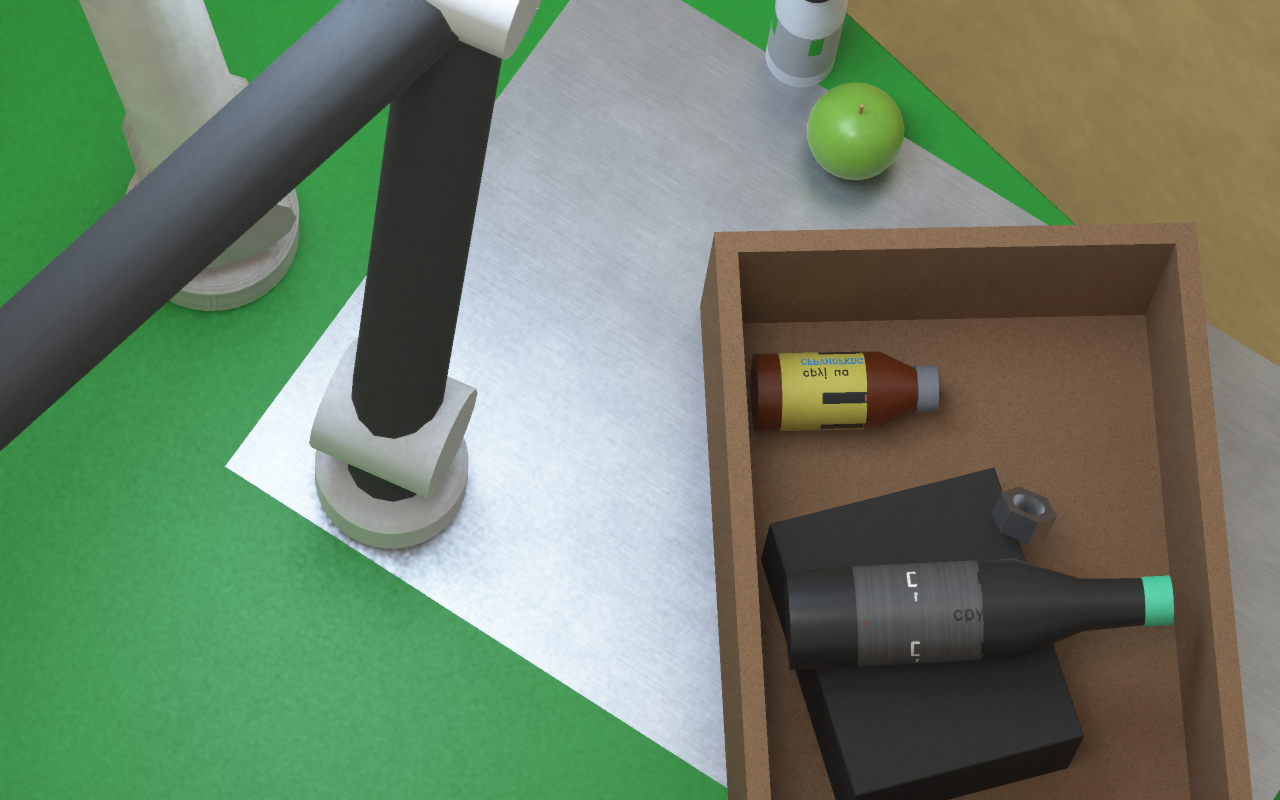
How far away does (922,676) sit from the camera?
9.414 ft

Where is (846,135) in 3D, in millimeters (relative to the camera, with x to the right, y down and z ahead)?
(132, -168, 3015)

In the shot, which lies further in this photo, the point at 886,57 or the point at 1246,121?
the point at 1246,121

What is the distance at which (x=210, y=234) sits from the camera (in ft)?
8.007

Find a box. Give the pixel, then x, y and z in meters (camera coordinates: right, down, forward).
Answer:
(924, 704), at (0.172, 0.184, 2.863)

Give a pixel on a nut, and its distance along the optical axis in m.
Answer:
(1024, 515), 2.883 m

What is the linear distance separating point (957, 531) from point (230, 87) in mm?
522

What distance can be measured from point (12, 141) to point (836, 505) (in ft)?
1.897

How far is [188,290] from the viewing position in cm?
297.3

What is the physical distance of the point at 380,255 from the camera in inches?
105.07

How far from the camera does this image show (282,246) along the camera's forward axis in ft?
9.790

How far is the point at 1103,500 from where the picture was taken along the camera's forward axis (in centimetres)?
299.1

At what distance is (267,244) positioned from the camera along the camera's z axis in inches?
116.11

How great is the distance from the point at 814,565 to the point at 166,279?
590 millimetres

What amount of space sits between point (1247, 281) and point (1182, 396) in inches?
31.31

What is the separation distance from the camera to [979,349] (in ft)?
9.917

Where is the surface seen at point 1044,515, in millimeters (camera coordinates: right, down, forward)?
(247, 71, 2891)

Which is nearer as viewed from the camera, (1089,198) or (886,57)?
(886,57)
